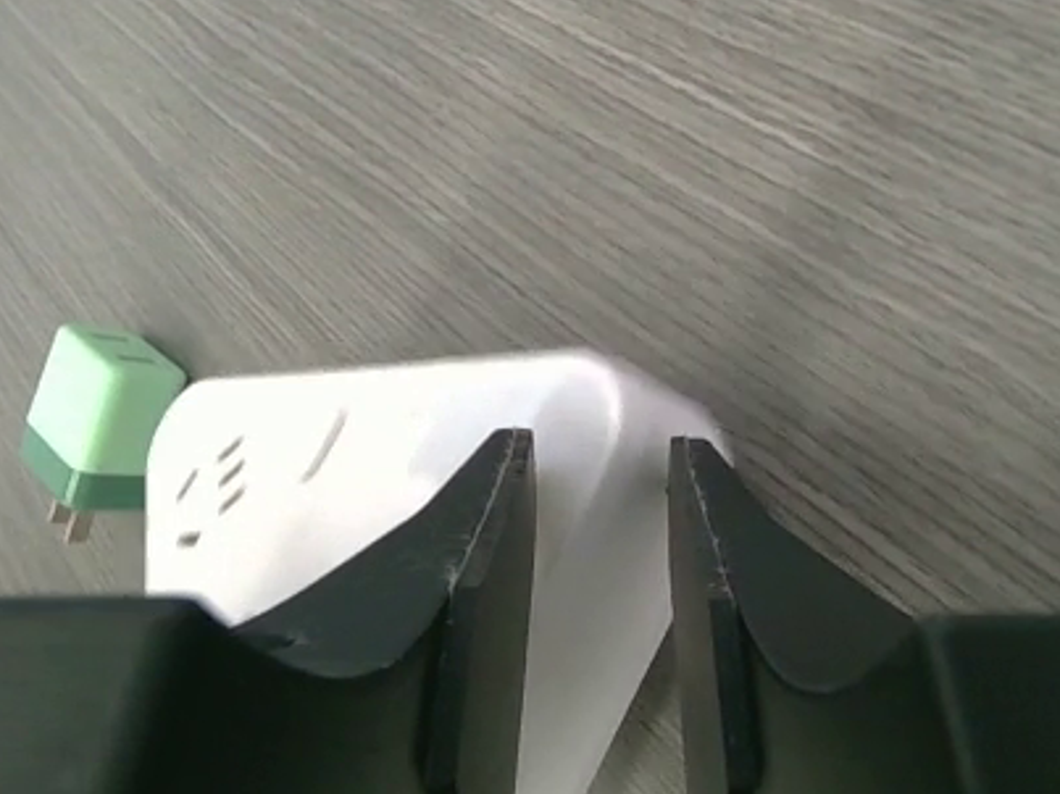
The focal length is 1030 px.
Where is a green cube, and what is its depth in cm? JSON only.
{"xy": [106, 393], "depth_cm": 28.6}
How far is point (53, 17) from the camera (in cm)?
38.8
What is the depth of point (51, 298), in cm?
36.4
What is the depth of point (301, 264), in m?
0.275
